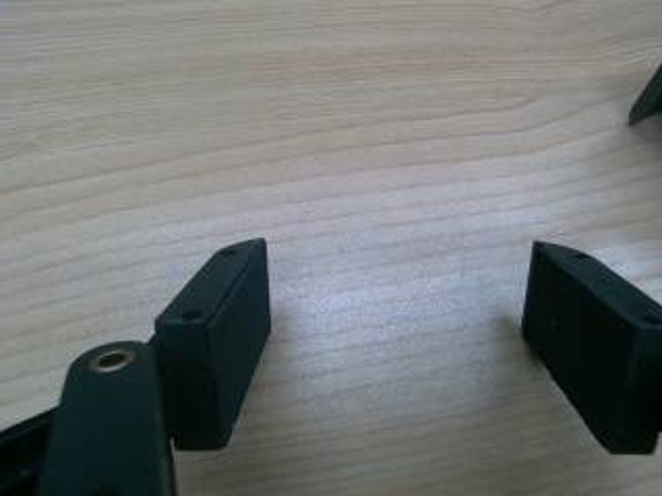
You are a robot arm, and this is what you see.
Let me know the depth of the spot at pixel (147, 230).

Roughly 123 mm from the viewpoint.

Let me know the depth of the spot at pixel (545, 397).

Roughly 98 mm from the viewpoint.

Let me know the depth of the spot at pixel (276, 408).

Roughly 100 mm from the viewpoint.

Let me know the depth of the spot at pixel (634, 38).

Roughly 155 mm from the viewpoint.

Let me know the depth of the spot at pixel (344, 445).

Roughly 96 mm from the viewpoint.

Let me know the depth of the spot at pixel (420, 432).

Roughly 96 mm from the viewpoint.

